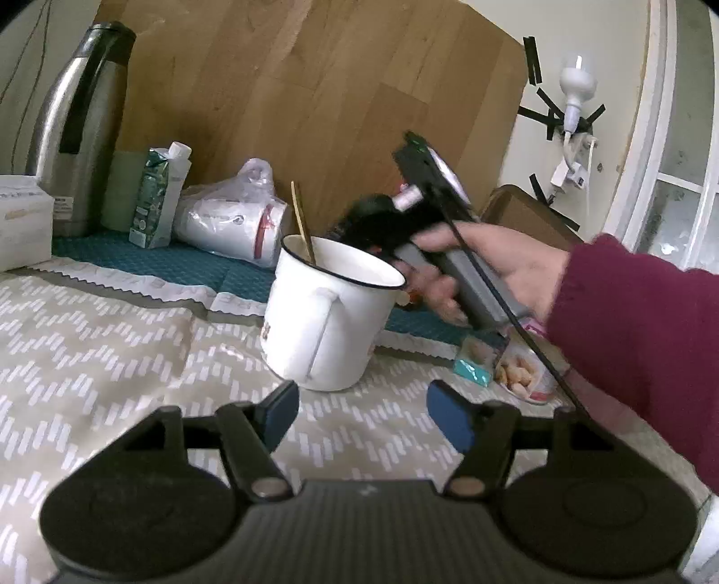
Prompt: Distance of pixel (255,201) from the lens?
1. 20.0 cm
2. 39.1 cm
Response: 2

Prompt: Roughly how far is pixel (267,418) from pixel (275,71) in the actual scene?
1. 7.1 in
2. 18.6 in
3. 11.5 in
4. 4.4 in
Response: 2

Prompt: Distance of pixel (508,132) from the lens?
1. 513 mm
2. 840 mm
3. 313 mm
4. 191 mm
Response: 1

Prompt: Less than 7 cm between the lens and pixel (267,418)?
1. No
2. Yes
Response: 1

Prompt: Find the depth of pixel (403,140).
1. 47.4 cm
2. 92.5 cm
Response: 1

